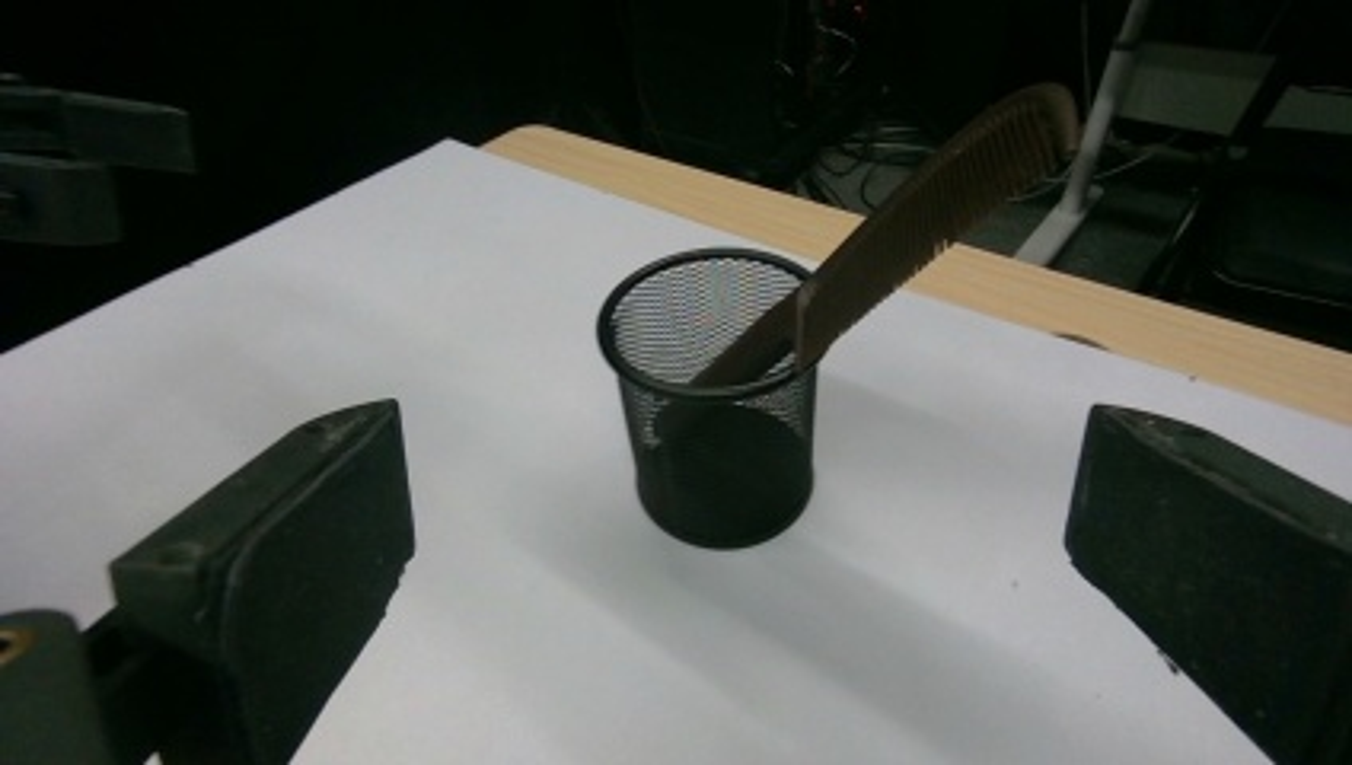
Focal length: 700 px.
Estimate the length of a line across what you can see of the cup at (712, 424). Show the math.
Physical span ≈ 12.5 cm
Edge pixels: (697, 253), (724, 545)
Apparent span = √((724 − 697)² + (545 − 253)²) = 293 px
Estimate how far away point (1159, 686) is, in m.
0.244
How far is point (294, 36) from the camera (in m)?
1.148
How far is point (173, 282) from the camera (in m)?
0.496
